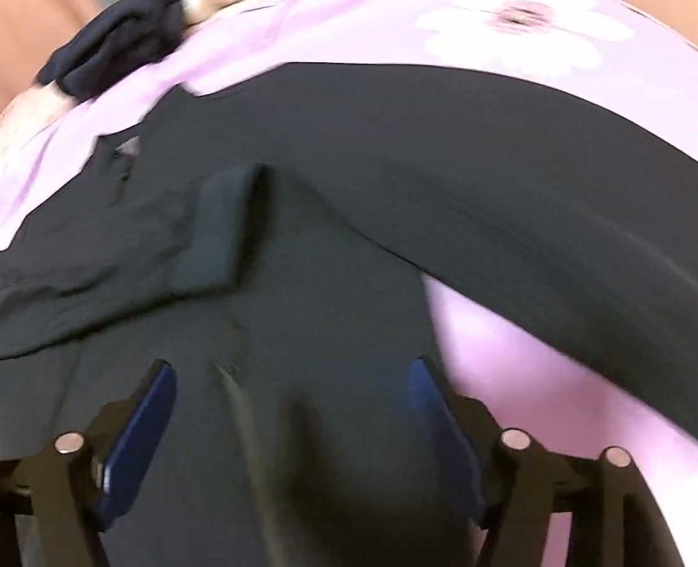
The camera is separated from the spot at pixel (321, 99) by 299 millimetres.
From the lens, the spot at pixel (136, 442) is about 73 millimetres away.
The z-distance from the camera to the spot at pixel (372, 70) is 307 millimetres.
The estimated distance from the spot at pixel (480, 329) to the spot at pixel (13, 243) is 608 millimetres.
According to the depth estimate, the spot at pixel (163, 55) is 492 millimetres from the camera.
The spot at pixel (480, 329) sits 186 millimetres from the camera.
